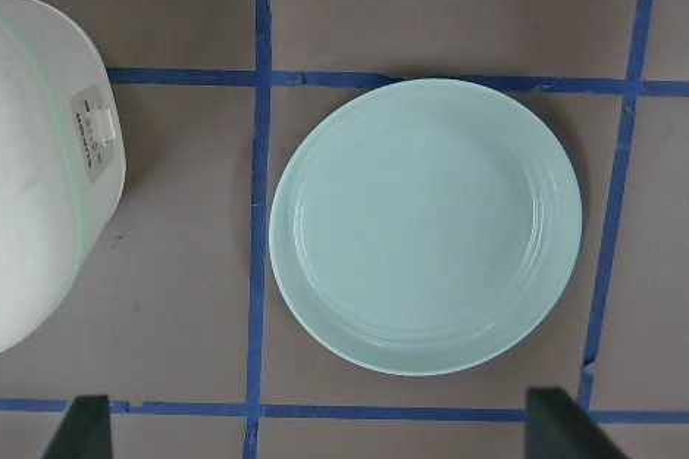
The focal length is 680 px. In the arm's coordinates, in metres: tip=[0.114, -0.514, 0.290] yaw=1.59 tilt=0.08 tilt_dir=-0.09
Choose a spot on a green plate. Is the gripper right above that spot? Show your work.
Green plate: pixel (425, 218)
Spot straight below the gripper: (287, 176)
Error right in the image: about 0.092 m
Error up in the image: about -0.035 m
Image right, in the arm's axes = (cos(yaw), sin(yaw)) = (cos(1.59), sin(1.59)) = (-0.019, 1.000)
Image up, in the arm's axes = (-sin(yaw), cos(yaw)) = (-1.000, -0.019)
Move = error right * image right + error up * image up = 0.092 * (-0.019, 1.000) + (-0.035) * (-1.000, -0.019) = (0.033, 0.093) m
Target = tip + move = (0.114, -0.514) + (0.033, 0.093) = (0.147, -0.421) m
Distance to move = sqrt(0.033^2 + 0.093^2) = 0.099 m
Lined up (within 0.02 m)? 0.099 >= 0.02, so no
